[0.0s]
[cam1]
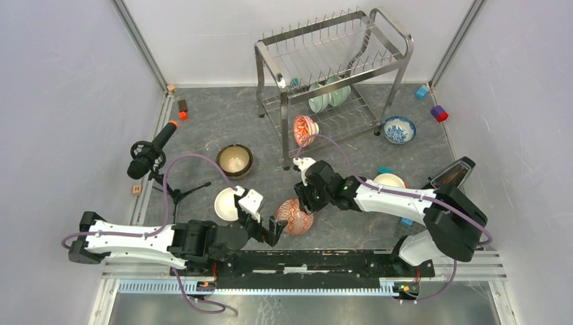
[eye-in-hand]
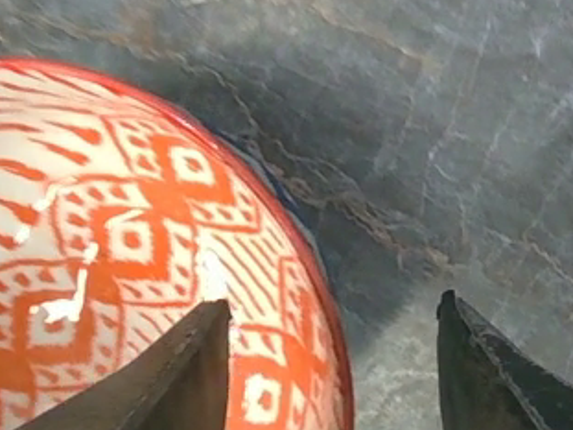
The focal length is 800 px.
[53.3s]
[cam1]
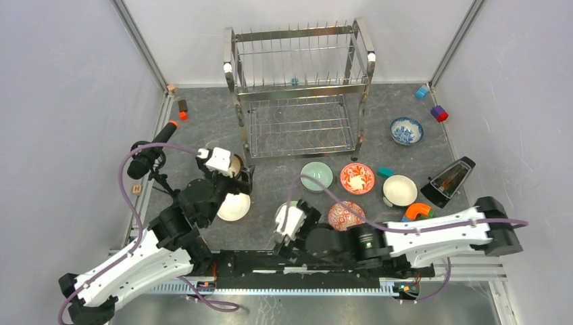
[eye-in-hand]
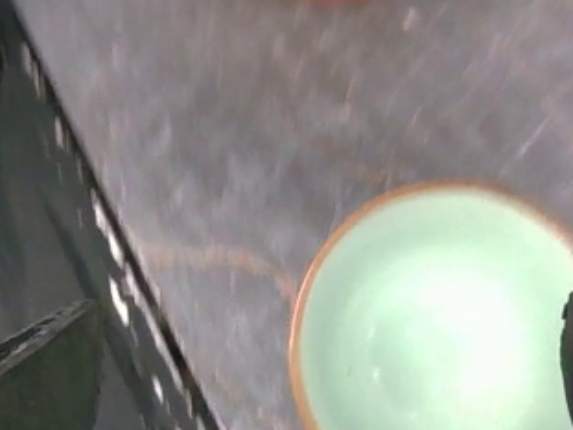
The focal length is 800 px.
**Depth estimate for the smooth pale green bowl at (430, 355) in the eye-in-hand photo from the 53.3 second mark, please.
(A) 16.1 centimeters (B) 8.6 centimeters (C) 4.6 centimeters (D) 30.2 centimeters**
D

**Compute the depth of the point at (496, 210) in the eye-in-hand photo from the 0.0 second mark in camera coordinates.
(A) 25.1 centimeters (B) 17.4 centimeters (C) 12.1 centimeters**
B

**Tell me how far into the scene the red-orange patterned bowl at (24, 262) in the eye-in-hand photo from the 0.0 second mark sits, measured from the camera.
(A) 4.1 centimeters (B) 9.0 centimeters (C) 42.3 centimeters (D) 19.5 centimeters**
D

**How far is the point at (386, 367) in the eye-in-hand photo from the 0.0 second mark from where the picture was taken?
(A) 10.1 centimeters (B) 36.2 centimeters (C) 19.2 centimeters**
C

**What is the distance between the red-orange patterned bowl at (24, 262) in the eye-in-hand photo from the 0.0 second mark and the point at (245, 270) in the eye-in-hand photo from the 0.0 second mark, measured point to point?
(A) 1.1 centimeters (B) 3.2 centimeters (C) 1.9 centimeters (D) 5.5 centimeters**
D

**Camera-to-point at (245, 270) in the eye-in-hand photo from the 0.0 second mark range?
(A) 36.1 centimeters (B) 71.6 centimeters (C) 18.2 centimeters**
C

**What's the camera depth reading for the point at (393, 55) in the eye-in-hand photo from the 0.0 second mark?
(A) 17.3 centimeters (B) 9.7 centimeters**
A

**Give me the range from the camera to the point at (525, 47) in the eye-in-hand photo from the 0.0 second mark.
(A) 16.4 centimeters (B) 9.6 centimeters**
A

